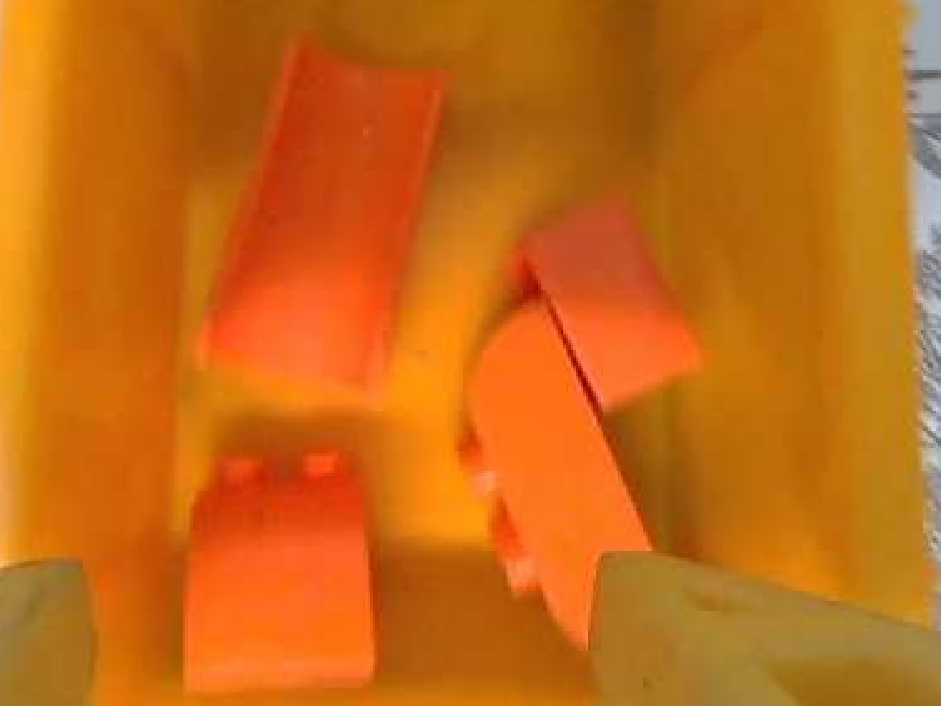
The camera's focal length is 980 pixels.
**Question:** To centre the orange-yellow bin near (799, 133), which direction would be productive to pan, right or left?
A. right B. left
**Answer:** A

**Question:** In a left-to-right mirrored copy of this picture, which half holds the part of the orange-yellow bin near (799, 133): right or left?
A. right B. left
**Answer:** B

